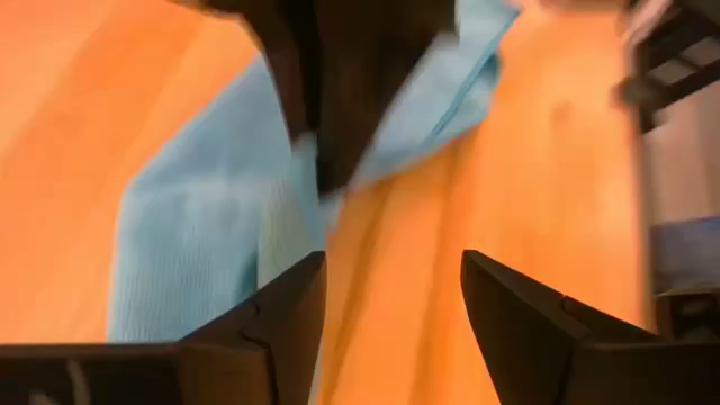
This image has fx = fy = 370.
1. Would you say the blue cloth seen at <223, 218> is left or right of the gripper?
left
2. Depth of the blue cloth seen at <223, 218> from the viewer in m? Just the number.
0.195
